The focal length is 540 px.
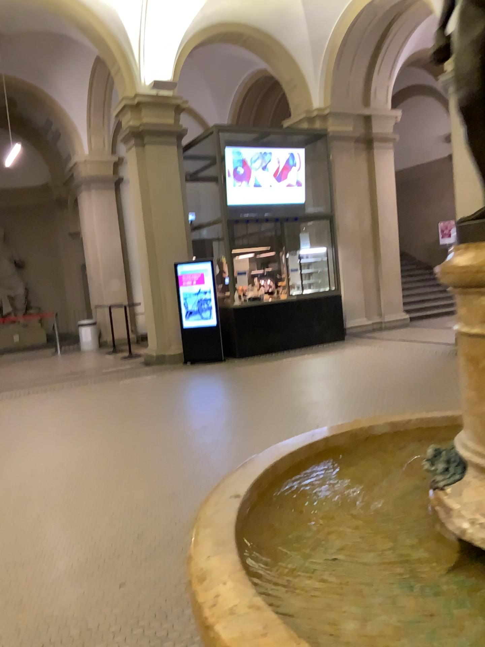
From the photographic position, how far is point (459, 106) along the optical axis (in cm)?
130

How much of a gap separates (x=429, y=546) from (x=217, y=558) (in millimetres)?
627

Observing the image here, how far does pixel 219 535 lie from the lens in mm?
1392

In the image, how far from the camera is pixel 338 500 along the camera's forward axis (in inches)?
71.1

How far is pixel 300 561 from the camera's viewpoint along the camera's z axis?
1.48 metres

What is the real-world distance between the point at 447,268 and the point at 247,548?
0.93 m

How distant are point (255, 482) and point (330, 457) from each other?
464 millimetres

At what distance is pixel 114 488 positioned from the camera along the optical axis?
388 centimetres

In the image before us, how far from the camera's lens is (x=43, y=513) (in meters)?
3.55

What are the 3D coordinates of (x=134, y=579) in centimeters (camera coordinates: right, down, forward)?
(-54, 131, 268)

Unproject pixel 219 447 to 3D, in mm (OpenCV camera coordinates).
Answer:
(-183, 1109, 4547)

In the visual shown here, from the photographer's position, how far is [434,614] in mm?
1239

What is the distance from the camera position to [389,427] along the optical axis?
2354 millimetres

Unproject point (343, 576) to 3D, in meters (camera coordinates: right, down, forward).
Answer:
(0.27, 0.68, 1.40)

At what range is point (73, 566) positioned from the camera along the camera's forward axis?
285 cm
